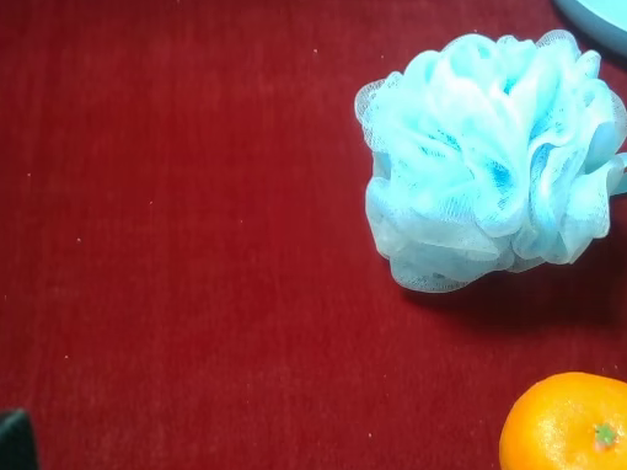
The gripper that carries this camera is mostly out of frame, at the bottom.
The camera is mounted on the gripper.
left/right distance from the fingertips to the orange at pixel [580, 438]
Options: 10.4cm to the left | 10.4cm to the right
10.4cm to the right

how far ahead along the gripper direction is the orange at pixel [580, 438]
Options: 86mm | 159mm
159mm

